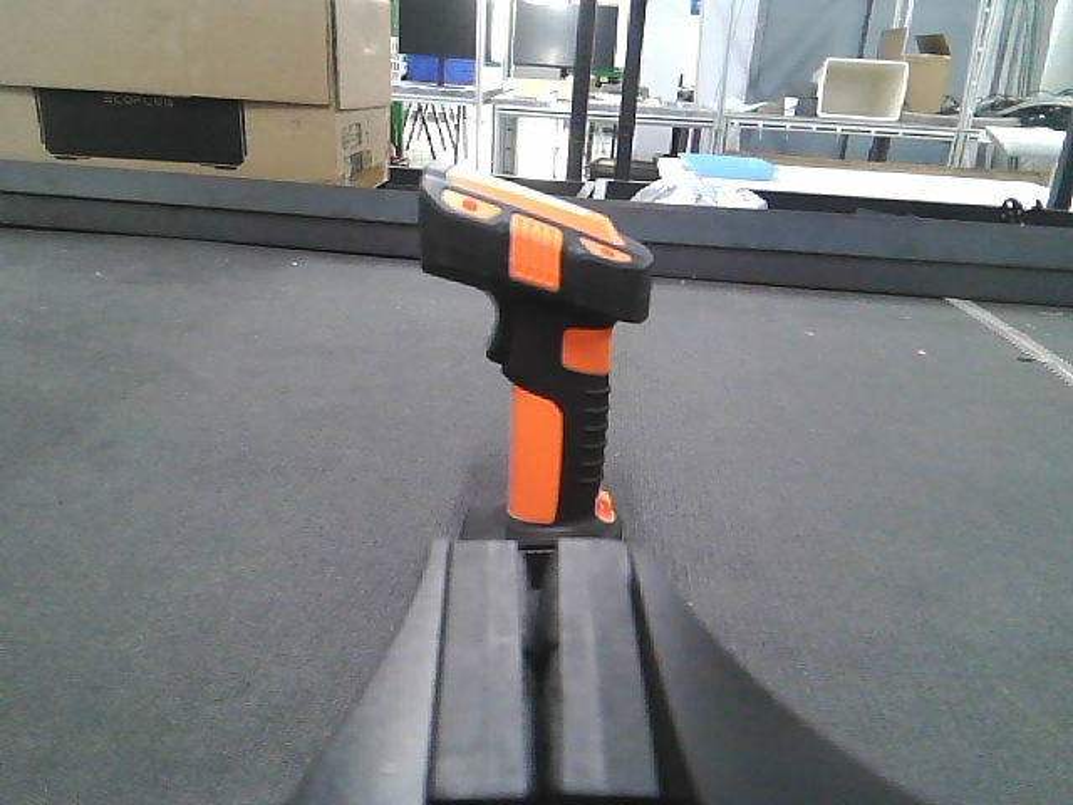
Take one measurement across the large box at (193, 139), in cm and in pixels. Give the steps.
Actual span ≈ 8.4 cm
Opposite edges: (192, 171), (195, 99)
Span in pixels = √((195 - 192)² + (171 - 99)²) = 72 px
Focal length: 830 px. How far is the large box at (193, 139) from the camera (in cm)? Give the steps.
Distance from the camera = focal length × actual span / span in pixels = 830 × 8.4 / 72 = 96.8 cm
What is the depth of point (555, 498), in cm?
37.6
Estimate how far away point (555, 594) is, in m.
0.096
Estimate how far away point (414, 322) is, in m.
0.753
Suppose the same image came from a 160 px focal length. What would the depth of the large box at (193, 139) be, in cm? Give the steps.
Distance from the camera = focal length × actual span / span in pixels = 160 × 8.4 / 72 = 18.7 cm
